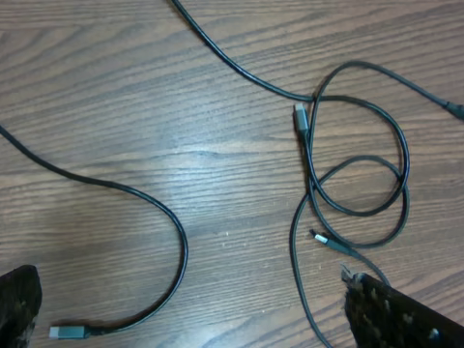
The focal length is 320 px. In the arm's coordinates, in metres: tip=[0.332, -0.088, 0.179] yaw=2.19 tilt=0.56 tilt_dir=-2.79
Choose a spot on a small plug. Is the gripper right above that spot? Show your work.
Small plug: at (460, 111)
Going straight down, the gripper lands at: (161, 229)
Offset right in the picture ~ 0.317 m
Offset up in the picture ~ 0.124 m
Picture right, in the arm's axes = (cos(yaw), sin(yaw)) = (cos(2.19), sin(2.19)) = (-0.580, 0.814)
Picture up, in the arm's axes = (-sin(yaw), cos(yaw)) = (-0.814, -0.580)
Move = offset right * picture right + offset up * picture up = 0.317 * (-0.580, 0.814) + 0.124 * (-0.814, -0.580) = (-0.285, 0.186) m
New position = tip + move = (0.332, -0.088) + (-0.285, 0.186) = (0.047, 0.098) m
Length of the move = sqrt((-0.285)**2 + 0.186**2) = 0.340 m
Lined up (within 0.02 m)? 0.340 >= 0.02, so no
